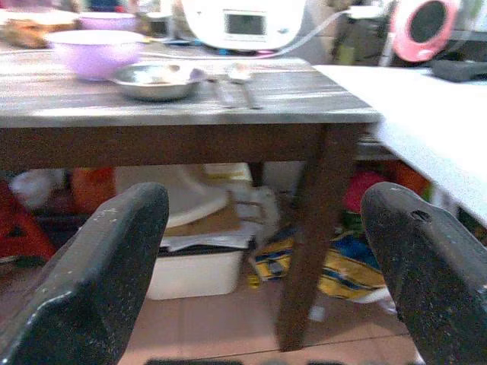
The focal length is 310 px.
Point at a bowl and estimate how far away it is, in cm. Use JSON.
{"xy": [138, 87], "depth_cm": 41.3}
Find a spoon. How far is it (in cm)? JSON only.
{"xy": [239, 74], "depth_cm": 55.6}
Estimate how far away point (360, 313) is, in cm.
96.7
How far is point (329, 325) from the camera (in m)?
0.926
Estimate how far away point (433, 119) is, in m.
0.439
